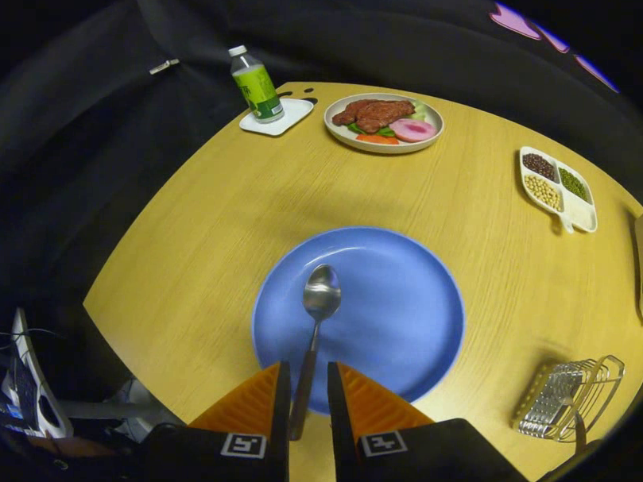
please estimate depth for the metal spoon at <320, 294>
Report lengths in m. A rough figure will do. About 0.25 metres
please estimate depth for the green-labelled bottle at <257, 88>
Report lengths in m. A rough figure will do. About 0.41 metres
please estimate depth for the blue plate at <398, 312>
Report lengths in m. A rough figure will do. About 0.24 metres
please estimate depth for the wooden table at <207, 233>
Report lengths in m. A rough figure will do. About 0.36 metres
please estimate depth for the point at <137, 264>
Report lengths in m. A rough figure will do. About 0.36 metres
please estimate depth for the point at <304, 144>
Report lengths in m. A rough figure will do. About 0.43 metres
